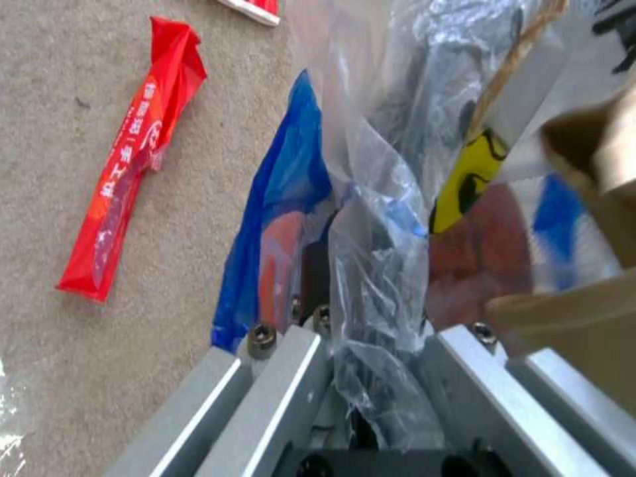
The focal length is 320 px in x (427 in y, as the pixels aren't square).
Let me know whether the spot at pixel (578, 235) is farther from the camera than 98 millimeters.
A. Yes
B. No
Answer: A.
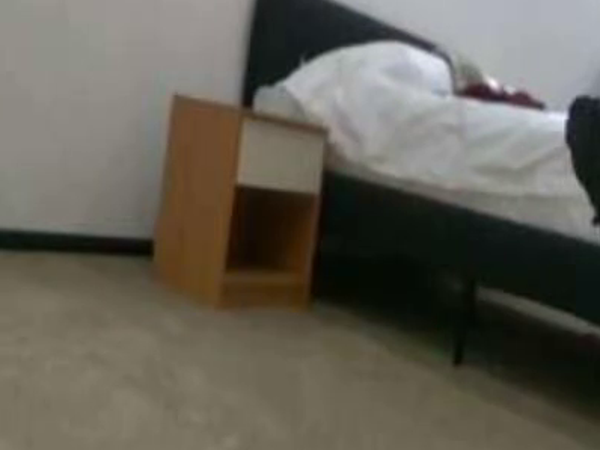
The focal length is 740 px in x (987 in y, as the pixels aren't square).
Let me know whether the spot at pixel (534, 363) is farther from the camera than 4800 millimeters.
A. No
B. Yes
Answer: A.
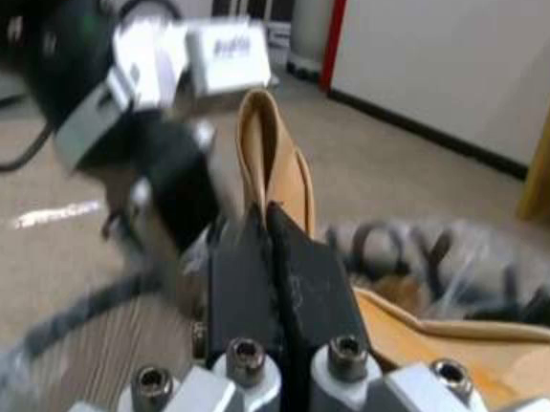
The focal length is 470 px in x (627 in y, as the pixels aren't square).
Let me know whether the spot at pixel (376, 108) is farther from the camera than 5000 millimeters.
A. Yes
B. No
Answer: B.
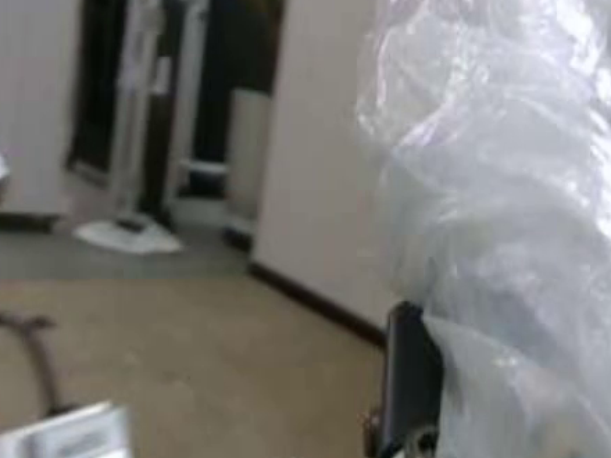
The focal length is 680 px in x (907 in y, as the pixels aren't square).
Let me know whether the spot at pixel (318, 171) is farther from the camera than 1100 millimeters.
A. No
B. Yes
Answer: B.
